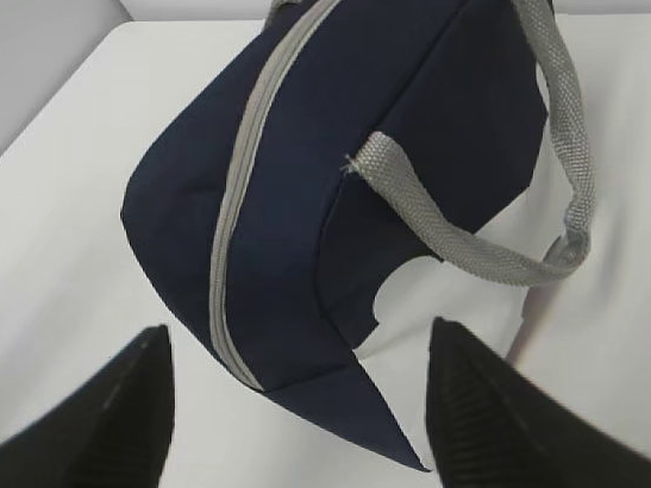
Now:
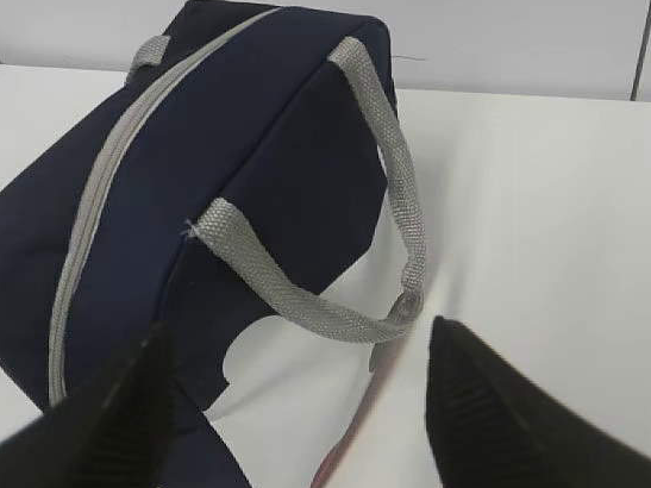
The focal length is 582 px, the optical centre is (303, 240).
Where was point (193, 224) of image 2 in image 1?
[352, 159]
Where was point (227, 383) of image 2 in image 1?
[377, 323]
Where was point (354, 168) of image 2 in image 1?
[513, 97]
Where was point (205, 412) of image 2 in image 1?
[355, 350]
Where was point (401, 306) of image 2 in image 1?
[564, 248]
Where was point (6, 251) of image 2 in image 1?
[169, 192]
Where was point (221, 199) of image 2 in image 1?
[380, 133]
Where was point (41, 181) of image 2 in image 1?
[196, 124]
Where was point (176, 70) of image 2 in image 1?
[323, 3]
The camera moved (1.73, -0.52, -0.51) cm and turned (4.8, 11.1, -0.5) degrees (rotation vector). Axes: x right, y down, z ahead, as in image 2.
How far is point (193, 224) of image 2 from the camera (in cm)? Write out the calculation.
In image 1: (352, 159)
Lens distortion: small
Without the rotation = (352, 159) rotated by (-4.8, -11.1, 0.5) degrees = (239, 208)
Shift in x = 239 − 193 = 46 px
Pixels from centre = 239 − 303 = -64 px
Depth = (focal length × move right − pixels from centre × move ahead) / shift = (582 × 1.73 − (-64) × (-0.51)) / 46 = (1006.86 − 32.64) / 46 = 974.22 / 46 = 21.2 cm
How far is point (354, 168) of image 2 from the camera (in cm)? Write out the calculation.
In image 1: (513, 97)
Lens distortion: small
Without the rotation = (513, 97) rotated by (-4.8, -11.1, 0.5) degrees = (391, 155)
Shift in x = 391 − 354 = 37 px
Pixels from centre = 391 − 303 = 88 px
Depth = (focal length × move right − pixels from centre × move ahead) / shift = (582 × 1.73 − 88 × (-0.51)) / 37 = (1006.86 − (-44.88)) / 37 = 1051.74 / 37 = 28.4 cm
